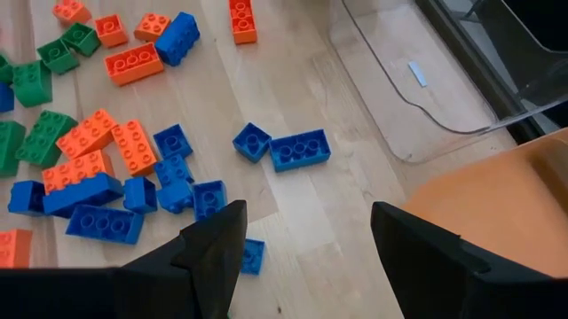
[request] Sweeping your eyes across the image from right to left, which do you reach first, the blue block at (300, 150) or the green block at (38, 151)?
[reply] the blue block
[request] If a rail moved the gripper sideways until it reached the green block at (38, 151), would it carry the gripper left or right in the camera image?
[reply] left
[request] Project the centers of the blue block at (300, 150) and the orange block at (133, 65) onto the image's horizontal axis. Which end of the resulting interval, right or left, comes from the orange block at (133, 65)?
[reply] left
